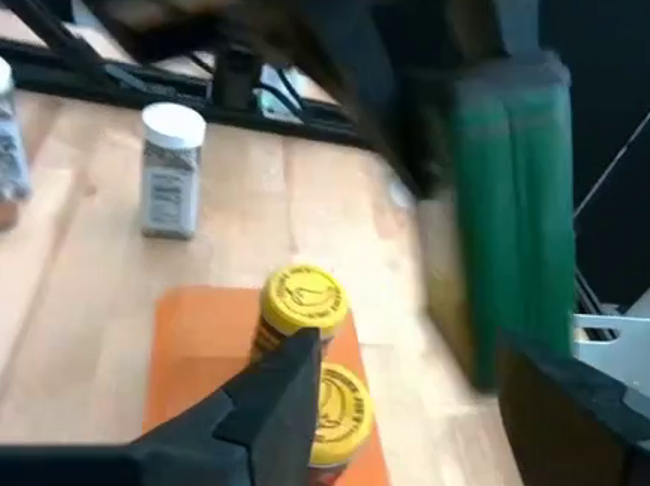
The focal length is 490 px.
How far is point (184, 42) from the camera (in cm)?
16.3
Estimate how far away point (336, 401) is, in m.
0.231
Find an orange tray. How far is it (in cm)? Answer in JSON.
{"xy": [205, 317], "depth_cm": 30.7}
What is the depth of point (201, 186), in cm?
48.7
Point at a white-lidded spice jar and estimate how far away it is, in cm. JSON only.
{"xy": [172, 123], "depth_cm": 36.3}
